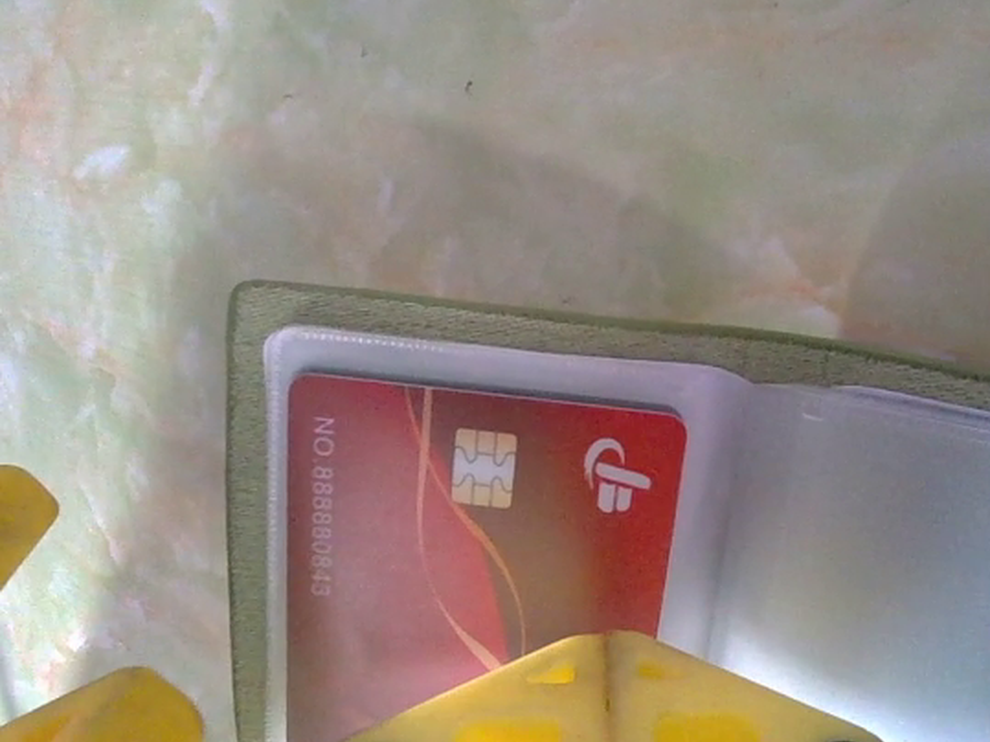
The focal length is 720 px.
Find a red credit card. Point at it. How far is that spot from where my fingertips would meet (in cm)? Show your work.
Where the fingertips would meet: pixel (606, 670), depth: about 9.3 cm
Red credit card: pixel (471, 528), depth: about 10.3 cm
Forward = object depth - fingertip depth = 10.3 - 9.3 = 1.0 cm
Right of the fingertips: about -1.9 cm
Down from the fingertips: about -1.7 cm
Straight-line distance = sqrt(forward^2 + right^2 + down^2) = sqrt(1.0^2 + (-1.9)^2 + (-1.7)^2) = 2.7 cm
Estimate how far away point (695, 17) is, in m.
0.107
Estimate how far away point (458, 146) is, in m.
0.133
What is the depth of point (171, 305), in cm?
19.0
